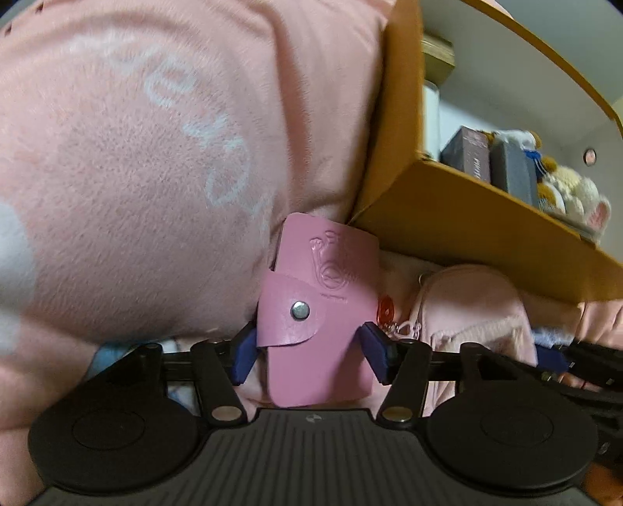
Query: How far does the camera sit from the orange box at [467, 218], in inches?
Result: 5.0 inches
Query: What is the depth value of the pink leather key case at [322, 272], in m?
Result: 0.153 meters
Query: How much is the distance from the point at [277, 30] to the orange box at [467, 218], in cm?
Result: 12.8 centimeters
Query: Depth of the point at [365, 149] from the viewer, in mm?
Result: 170 millimeters
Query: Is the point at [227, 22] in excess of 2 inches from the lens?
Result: yep
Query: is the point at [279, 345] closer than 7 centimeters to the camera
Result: nope
